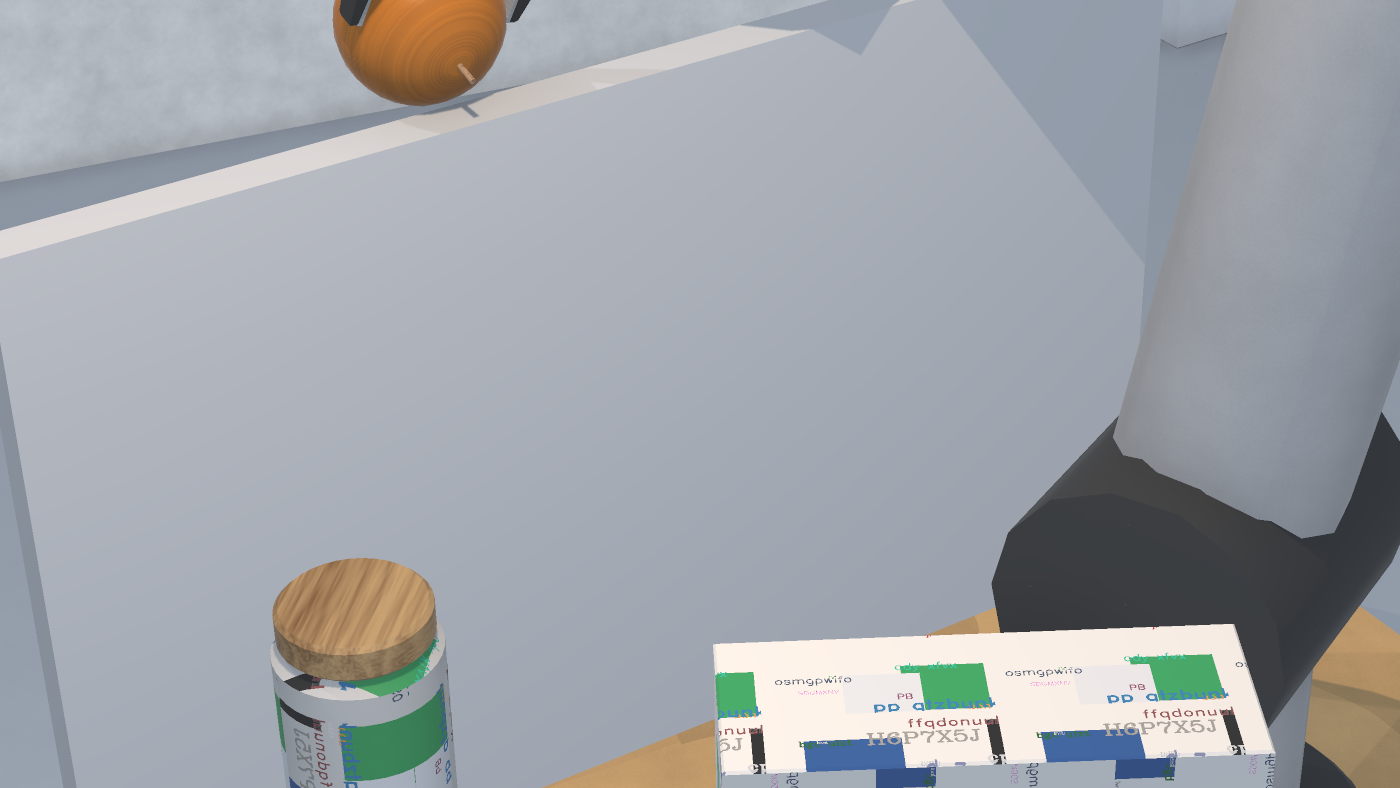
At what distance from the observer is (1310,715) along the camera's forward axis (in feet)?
3.97

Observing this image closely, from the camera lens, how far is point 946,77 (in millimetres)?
1240

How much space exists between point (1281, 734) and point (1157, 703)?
0.681ft

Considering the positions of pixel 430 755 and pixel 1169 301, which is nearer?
pixel 1169 301

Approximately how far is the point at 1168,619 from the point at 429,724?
0.27 m

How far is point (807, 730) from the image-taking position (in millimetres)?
846

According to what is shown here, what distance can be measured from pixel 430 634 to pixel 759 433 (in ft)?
0.90

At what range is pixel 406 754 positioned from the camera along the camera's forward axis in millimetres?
1047

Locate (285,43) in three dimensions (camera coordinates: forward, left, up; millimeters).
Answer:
(3599, 511, 432)

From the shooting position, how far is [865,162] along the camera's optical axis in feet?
4.06

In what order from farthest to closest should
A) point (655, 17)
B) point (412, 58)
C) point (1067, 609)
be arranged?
1. point (655, 17)
2. point (412, 58)
3. point (1067, 609)

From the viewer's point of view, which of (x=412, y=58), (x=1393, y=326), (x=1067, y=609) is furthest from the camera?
(x=412, y=58)

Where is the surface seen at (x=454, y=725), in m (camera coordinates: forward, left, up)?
(1.259, 0.106, -0.143)

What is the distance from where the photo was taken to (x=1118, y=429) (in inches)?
39.95

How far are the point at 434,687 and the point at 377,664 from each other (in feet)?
0.10

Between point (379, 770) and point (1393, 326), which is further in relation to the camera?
point (379, 770)

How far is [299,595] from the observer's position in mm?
1047

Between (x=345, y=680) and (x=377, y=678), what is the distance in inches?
0.45

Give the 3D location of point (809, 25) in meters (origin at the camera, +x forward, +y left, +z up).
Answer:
(1.193, -0.045, 0.151)

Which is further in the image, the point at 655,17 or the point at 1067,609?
the point at 655,17

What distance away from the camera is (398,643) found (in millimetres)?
1025

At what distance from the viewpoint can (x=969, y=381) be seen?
1.33 metres

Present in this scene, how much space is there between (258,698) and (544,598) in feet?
0.44
